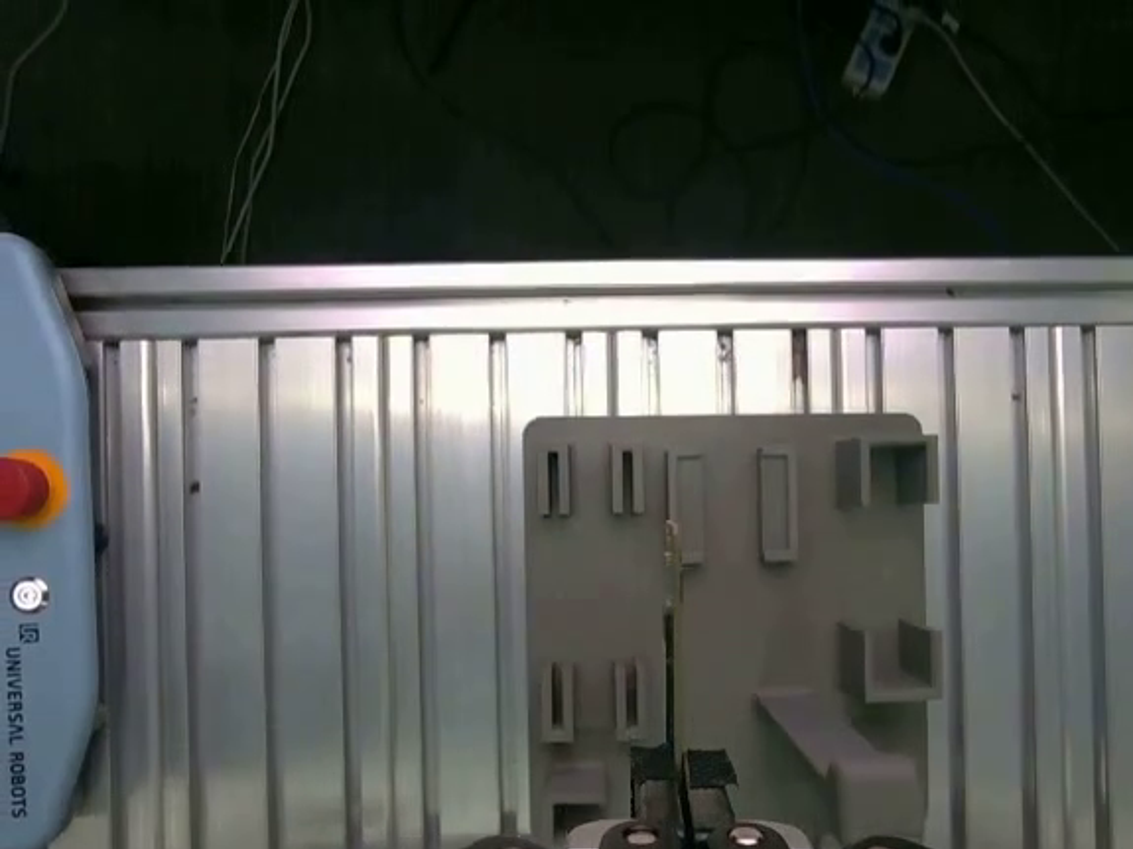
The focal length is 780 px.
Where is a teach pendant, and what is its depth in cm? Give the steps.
Pixel: (40, 631)
Edges: (50, 266), (50, 844)
Size in the image = 844 - 266 = 578 px
Real size ~ 27.7 cm
Distance = focal length * real size / size in the image = 780 * 27.7 / 578 = 37.4 cm
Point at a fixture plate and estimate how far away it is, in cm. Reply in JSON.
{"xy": [789, 593], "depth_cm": 40.3}
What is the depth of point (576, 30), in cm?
123.5
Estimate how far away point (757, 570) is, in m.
0.40
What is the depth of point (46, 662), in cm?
36.3
